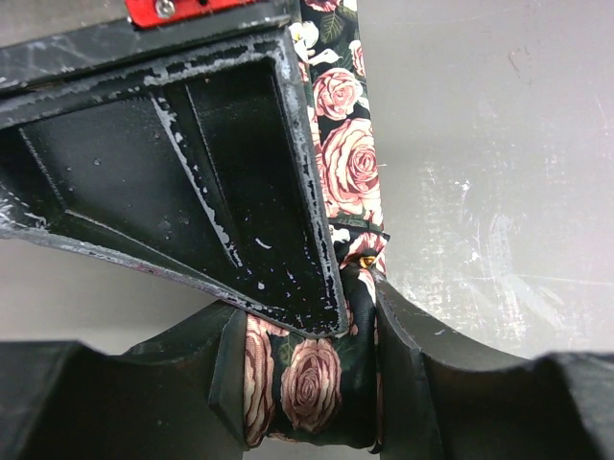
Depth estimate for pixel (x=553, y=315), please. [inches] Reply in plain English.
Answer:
The depth is 5.8 inches.
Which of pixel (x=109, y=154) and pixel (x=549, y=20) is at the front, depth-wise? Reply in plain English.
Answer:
Pixel (x=109, y=154) is closest.
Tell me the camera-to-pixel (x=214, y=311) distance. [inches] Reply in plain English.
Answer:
The depth is 3.9 inches.
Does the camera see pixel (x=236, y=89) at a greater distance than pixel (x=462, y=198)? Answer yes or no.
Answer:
No.
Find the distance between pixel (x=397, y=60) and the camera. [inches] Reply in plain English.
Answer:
Close to 6.3 inches.
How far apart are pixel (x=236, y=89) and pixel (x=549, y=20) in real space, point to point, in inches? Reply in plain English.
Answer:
Roughly 6.3 inches in a straight line.
